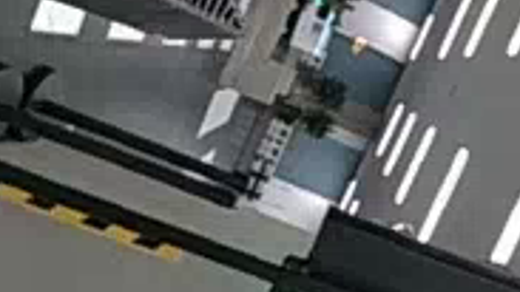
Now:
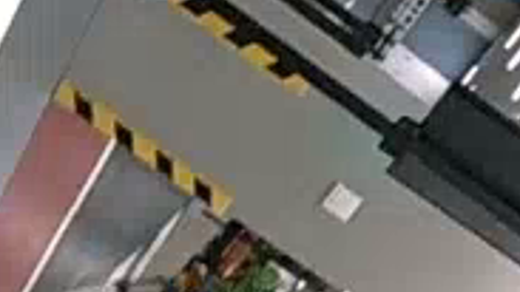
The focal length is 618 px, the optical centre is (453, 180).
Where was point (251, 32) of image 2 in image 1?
[108, 215]
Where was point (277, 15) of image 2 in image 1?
[135, 186]
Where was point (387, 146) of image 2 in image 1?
[278, 290]
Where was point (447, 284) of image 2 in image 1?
out of view
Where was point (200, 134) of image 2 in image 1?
out of view
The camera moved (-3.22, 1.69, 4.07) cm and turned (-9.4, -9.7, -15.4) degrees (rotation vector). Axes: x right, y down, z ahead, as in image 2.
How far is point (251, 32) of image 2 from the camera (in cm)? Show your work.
Match in image 1: (108, 215)
Lens distortion: small
Corrected for the turn = (108, 215) rotated by (9.4, 9.7, 15.4) degrees = (246, 41)
Parallax in y = 41 - 32 = 9 px, too small to triangulate
Estimated depth ≈ 152.1 cm
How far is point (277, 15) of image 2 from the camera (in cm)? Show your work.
Match in image 1: (135, 186)
Lens distortion: small
Corrected for the turn = (135, 186) rotated by (9.4, 9.7, 15.4) degrees = (274, 20)
Parallax in y = 20 - 15 = 5 px, too small to triangulate
Estimated depth ≈ 234.1 cm
